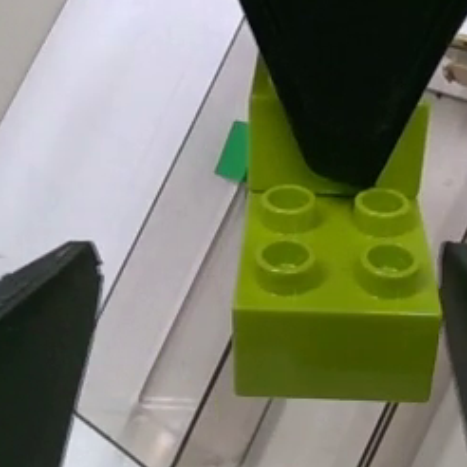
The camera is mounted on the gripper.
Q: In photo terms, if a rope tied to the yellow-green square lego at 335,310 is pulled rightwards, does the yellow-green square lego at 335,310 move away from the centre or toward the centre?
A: away from the centre
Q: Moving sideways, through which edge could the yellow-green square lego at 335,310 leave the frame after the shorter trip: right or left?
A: right
